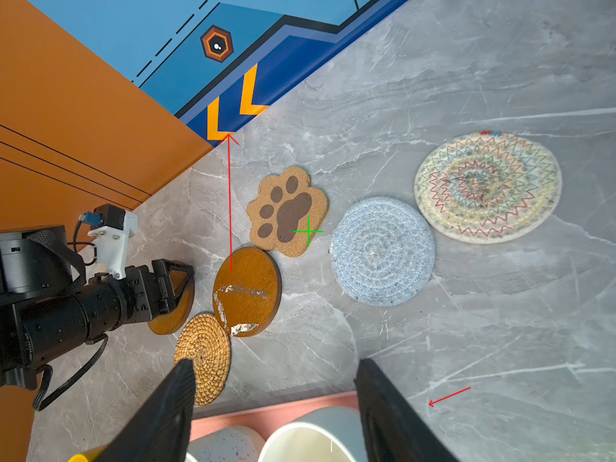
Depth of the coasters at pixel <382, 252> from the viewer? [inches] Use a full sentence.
From where the picture was taken, the coasters at pixel <382, 252> is about 11 inches away.
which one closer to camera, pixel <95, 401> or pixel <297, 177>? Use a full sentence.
Of the two, pixel <95, 401> and pixel <297, 177>, the one nearest the camera is pixel <297, 177>.
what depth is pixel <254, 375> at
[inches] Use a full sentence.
Pixel <254, 375> has a depth from the camera of 12 inches.
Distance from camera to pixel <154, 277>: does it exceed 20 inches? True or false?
false
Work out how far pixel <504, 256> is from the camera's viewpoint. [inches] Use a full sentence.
Looking through the camera, pixel <504, 256> is about 9 inches away.
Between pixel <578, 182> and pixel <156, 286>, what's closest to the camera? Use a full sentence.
Between pixel <156, 286> and pixel <578, 182>, the nearer to the camera turns out to be pixel <578, 182>.
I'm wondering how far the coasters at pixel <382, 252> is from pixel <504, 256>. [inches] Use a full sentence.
The Euclidean distance from pixel <504, 256> to the coasters at pixel <382, 252> measures 4 inches.
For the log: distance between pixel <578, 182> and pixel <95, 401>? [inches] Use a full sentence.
The 3D distance between pixel <578, 182> and pixel <95, 401> comes to 28 inches.
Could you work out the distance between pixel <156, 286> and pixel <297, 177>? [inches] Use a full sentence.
The Euclidean distance from pixel <156, 286> to pixel <297, 177> measures 9 inches.
